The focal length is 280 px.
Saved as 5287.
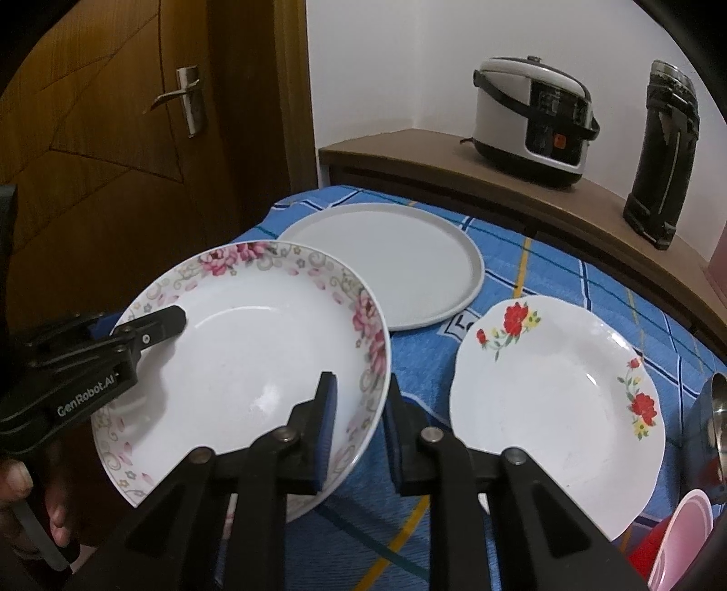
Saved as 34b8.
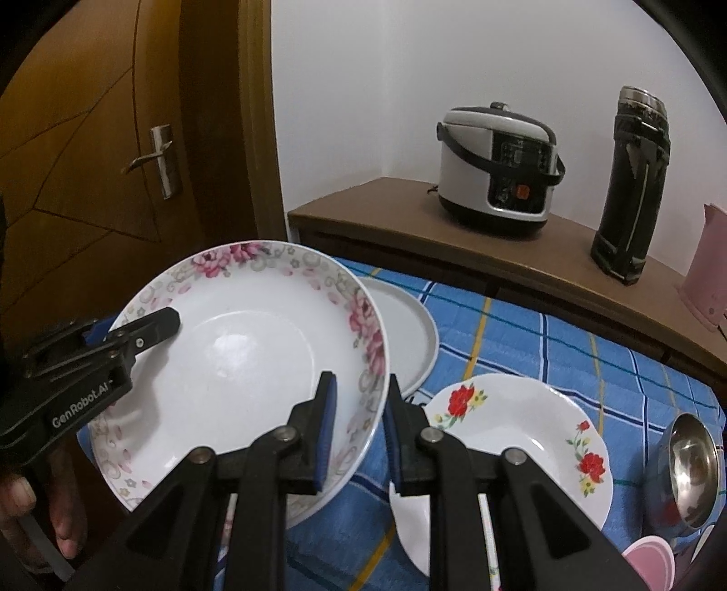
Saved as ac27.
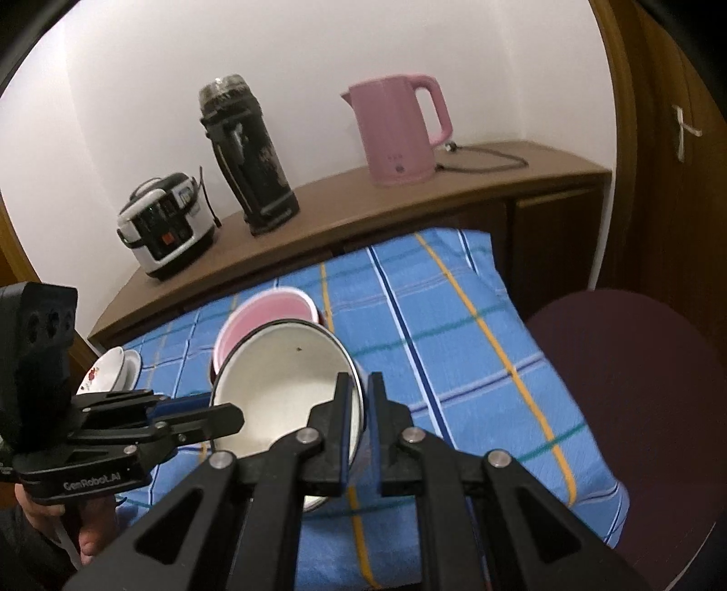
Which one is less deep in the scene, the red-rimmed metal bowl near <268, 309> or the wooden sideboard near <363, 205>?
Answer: the red-rimmed metal bowl
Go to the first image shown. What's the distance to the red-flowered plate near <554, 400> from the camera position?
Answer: 14.4 cm
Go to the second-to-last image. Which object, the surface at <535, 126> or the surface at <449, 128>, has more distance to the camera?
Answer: the surface at <449, 128>
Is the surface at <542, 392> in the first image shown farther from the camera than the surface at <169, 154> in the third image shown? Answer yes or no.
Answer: no
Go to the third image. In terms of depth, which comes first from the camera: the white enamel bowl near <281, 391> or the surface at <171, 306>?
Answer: the white enamel bowl near <281, 391>
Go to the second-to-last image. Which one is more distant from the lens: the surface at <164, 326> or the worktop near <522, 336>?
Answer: the worktop near <522, 336>
